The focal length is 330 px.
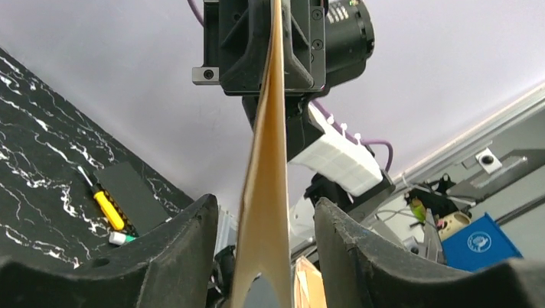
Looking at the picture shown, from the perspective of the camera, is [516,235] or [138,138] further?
[516,235]

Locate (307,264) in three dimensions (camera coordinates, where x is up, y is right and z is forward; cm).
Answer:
(-37.8, 11.9, 112.8)

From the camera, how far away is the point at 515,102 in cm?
78.8

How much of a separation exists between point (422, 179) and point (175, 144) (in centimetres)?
64.7

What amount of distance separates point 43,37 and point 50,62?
0.053m

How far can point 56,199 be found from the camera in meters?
0.571

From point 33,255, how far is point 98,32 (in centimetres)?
47.2

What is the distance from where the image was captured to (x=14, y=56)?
2.288 ft

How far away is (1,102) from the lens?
605 millimetres

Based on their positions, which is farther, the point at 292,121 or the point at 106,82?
the point at 106,82

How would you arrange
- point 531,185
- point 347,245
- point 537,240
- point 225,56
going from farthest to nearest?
point 531,185 → point 537,240 → point 225,56 → point 347,245

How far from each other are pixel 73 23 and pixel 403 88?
742mm

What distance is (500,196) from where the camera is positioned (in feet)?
9.631

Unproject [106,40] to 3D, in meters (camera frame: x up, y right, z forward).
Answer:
(0.248, -0.363, 0.717)

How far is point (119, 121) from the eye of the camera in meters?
0.806

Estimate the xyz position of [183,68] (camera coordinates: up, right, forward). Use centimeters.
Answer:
(19.4, -20.2, 75.0)

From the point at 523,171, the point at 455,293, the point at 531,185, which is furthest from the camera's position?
the point at 531,185

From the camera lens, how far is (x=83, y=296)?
4.5 cm

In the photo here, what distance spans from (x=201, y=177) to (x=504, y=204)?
3018 millimetres

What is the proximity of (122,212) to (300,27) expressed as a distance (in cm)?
57.7

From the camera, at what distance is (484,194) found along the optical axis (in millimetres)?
711

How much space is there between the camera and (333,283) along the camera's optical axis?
0.103 metres

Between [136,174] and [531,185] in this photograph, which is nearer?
[136,174]
